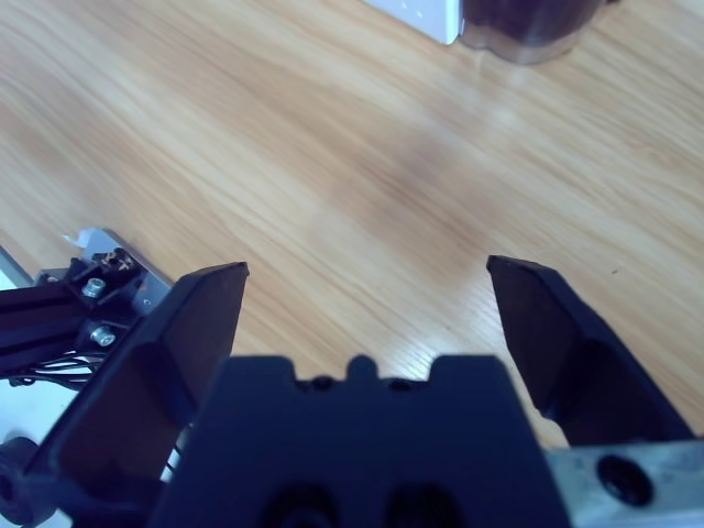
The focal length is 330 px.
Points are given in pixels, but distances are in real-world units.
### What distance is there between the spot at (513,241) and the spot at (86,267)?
Around 14.6 inches.

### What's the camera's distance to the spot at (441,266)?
Its depth is about 9.2 inches.

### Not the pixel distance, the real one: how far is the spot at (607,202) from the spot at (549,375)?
Close to 7.0 inches.

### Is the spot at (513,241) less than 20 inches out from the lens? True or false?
true

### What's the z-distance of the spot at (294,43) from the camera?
Depth: 9.6 inches.

